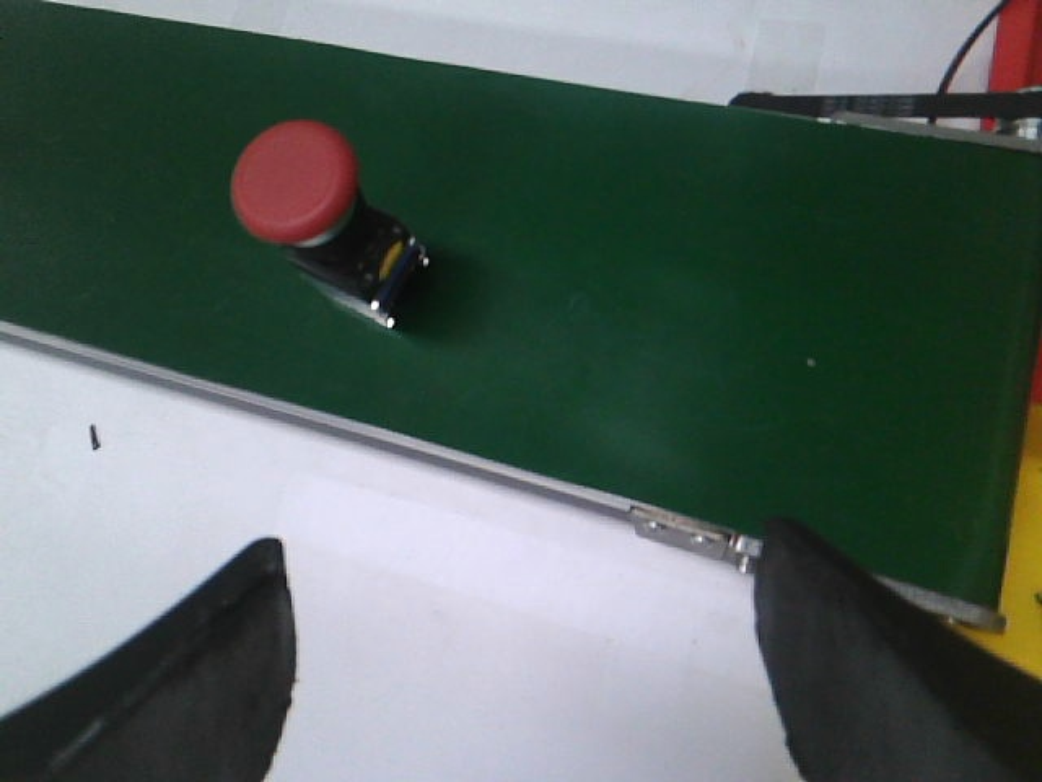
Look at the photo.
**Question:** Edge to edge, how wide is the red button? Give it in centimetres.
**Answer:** about 3.7 cm

